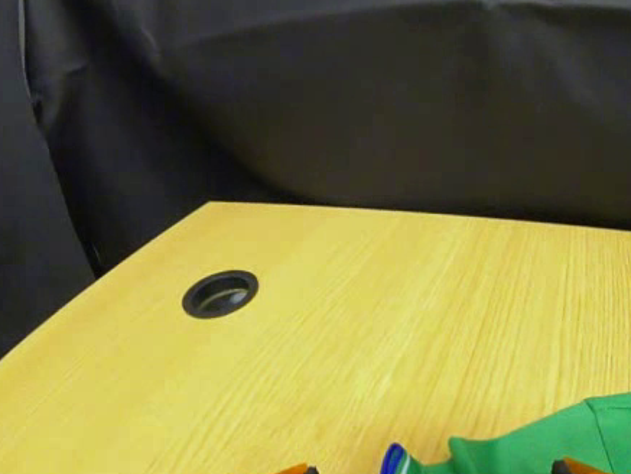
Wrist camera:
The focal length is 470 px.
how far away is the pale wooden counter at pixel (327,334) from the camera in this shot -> Roughly 8.8 in
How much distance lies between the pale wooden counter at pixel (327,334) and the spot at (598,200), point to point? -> Roughly 8.1 in
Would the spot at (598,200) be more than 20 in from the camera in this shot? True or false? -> False
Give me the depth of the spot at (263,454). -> Roughly 6.4 in
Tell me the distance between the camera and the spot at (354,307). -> Roughly 9.5 in
